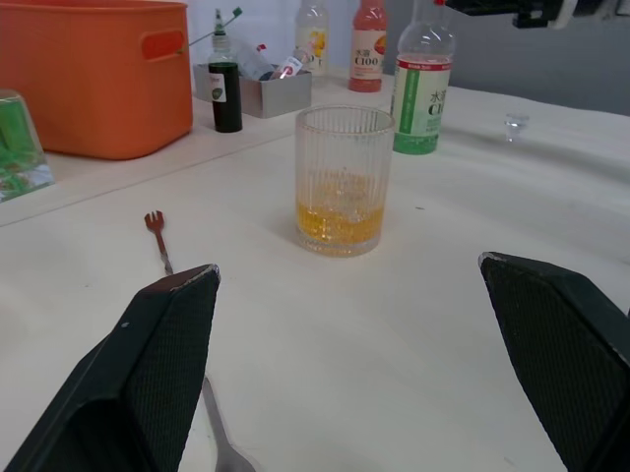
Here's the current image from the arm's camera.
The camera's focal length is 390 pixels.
Of pixel (258, 114) and pixel (161, 417), the camera is closer to pixel (161, 417).
The distance from the camera to pixel (598, 386) comes out to 6.1 cm.
The distance from the camera to pixel (218, 95) exceeds that to pixel (306, 184) by 21.6 cm.
The distance from the camera to pixel (429, 425) comes out to 17.1 cm.
